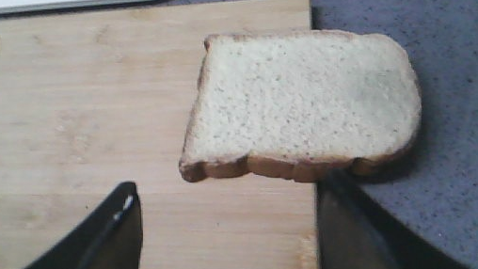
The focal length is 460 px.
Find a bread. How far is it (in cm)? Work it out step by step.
Location: (295, 104)
Edges: (194, 105), (420, 107)
Size in the image = √((420 - 194)² + (107 - 105)²) = 226 px
Actual size ≈ 13.3 cm
Depth = focal length × actual size / size in the image = 460 × 13.3 / 226 = 27.1 cm
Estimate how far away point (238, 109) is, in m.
0.285
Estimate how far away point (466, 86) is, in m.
0.304
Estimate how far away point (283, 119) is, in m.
0.274
